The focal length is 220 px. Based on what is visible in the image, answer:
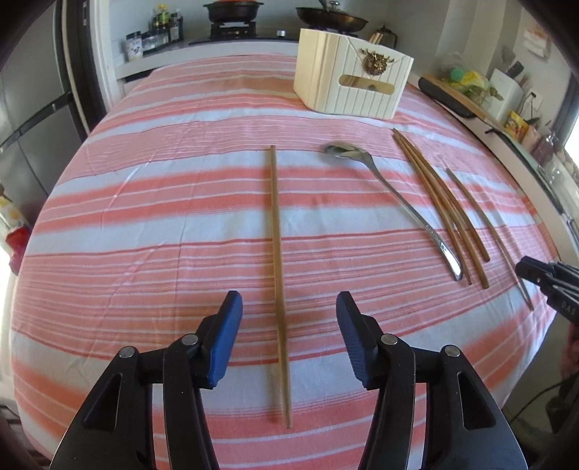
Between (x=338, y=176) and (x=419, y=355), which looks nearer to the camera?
(x=419, y=355)

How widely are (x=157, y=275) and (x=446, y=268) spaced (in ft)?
0.741

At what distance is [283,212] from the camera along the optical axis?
171 mm

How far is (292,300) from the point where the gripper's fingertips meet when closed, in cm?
0.4

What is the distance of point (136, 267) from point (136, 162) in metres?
0.133

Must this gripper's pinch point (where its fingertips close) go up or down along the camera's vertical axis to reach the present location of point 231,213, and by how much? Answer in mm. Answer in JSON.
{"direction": "up", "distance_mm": 55}

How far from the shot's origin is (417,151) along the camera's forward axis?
0.837ft

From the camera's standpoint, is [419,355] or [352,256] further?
[352,256]

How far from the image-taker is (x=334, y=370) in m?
0.109

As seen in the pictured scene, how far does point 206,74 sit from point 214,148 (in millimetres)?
341

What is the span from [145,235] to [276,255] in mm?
102

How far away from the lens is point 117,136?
0.732 ft

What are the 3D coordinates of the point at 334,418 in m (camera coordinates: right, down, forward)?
(0.026, 0.099, 0.092)

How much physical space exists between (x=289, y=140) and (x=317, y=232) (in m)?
0.126

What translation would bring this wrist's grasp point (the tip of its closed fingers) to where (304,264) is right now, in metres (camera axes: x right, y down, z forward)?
(0.011, -0.018, 0.017)

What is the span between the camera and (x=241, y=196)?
0.578ft

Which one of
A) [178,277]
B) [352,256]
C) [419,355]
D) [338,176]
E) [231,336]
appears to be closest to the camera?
[419,355]

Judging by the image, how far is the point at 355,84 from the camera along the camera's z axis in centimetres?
25.1

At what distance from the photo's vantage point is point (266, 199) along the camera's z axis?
17.7 centimetres

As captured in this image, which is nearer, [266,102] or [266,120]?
[266,120]

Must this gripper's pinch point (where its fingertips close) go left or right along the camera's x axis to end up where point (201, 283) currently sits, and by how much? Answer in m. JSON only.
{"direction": "left", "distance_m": 0.054}

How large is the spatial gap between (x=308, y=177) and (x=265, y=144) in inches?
2.58

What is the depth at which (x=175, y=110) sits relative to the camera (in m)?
0.262

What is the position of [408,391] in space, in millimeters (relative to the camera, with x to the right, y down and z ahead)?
(36, 46, 48)

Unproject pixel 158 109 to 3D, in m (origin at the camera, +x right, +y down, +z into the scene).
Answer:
(-0.204, -0.205, 0.266)

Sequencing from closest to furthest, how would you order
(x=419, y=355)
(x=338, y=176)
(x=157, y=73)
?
(x=419, y=355)
(x=338, y=176)
(x=157, y=73)

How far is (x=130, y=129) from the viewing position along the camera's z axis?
233mm
